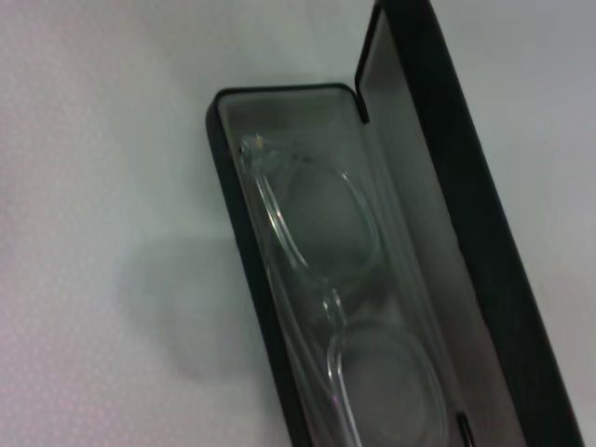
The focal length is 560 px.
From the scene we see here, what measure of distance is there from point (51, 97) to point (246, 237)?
0.084 meters

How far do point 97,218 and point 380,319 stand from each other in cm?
11.0

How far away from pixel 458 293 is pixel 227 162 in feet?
0.311

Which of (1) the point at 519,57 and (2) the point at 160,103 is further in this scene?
(1) the point at 519,57

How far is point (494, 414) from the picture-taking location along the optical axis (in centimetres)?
18.4

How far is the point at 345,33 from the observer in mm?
261

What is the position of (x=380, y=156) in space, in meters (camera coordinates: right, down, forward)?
(0.031, -0.028, 0.228)

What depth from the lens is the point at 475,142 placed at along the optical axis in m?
0.173

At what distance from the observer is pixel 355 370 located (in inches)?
8.15

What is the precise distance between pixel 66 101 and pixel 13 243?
0.054 metres

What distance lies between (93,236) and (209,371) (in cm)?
6.1

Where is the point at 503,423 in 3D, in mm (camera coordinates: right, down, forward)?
(62, 62, 178)

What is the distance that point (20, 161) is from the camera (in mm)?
192

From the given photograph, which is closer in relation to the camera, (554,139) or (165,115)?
(165,115)

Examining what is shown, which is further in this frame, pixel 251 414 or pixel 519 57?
pixel 519 57

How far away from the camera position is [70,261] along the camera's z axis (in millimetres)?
189

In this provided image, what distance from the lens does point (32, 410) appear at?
0.568 ft

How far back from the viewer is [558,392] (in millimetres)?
162

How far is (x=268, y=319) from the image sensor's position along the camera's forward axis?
20.4 cm

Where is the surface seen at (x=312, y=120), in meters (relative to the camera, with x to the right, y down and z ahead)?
(0.003, -0.042, 0.229)

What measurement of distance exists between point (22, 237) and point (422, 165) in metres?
0.133
